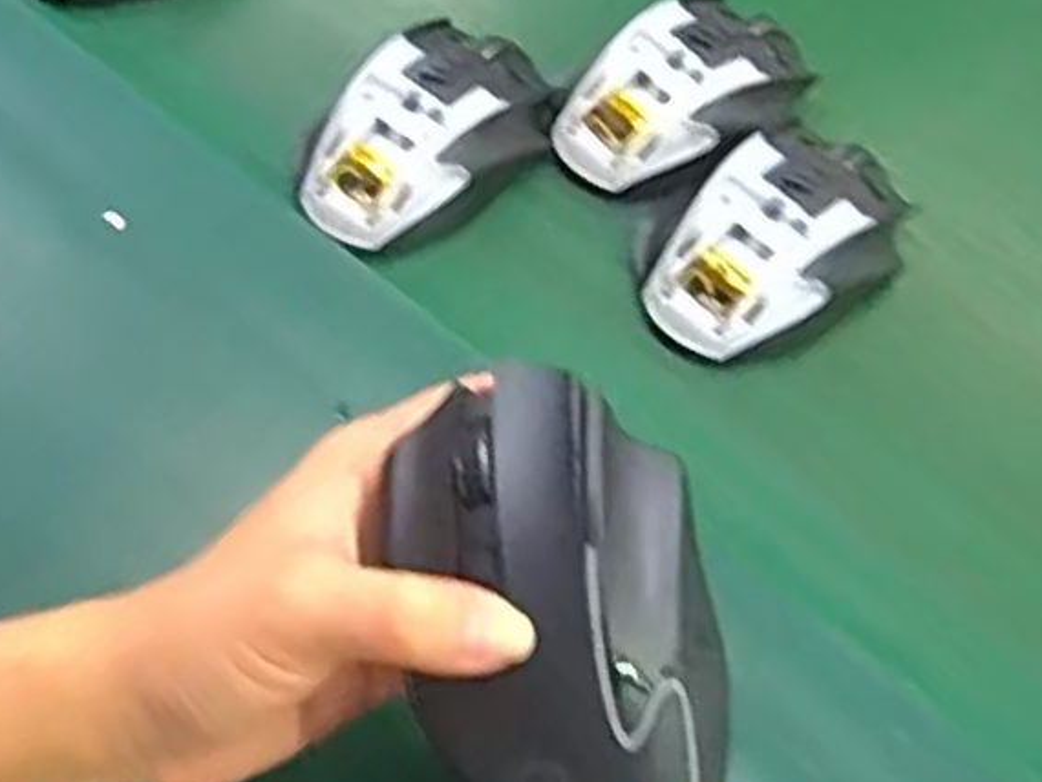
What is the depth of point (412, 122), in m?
0.476
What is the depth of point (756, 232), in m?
0.451
